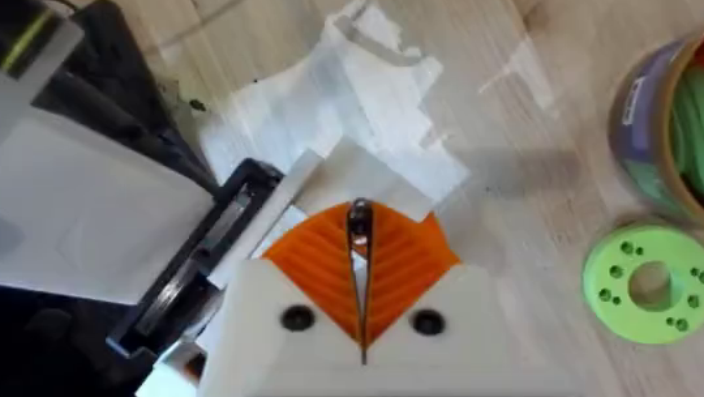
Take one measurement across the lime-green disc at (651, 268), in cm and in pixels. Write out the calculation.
Physical size ~ 8.8 cm
Opposite edges: (651, 225), (651, 342)
Size in pixels = 342 - 225 = 117 px
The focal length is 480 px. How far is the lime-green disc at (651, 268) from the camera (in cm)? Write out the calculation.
Distance from the camera = focal length * physical size / size in pixels = 480 * 8.8 / 117 = 36.1 cm
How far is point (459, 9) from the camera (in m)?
0.367
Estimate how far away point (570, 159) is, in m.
0.366
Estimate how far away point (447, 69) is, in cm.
37.2
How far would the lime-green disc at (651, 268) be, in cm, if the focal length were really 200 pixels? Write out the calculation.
Distance from the camera = focal length * physical size / size in pixels = 200 * 8.8 / 117 = 15.0 cm
